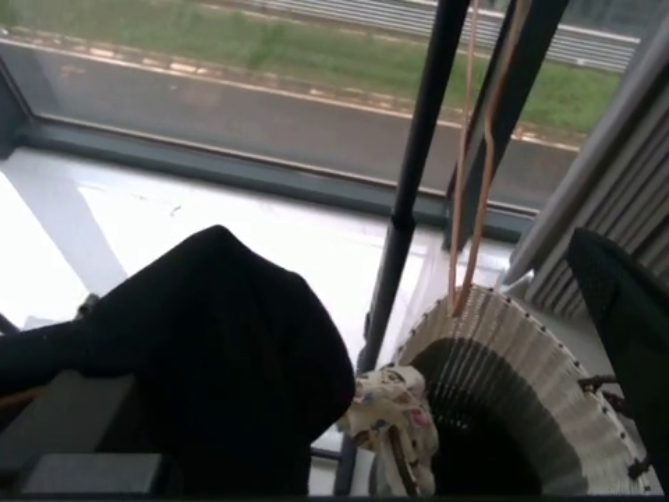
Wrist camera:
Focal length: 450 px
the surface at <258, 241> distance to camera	1.379 metres
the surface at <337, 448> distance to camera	1.059 metres
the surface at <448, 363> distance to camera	1.030 metres
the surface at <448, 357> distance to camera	1.024 metres
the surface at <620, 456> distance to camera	0.689 metres
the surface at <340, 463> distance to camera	1.021 metres
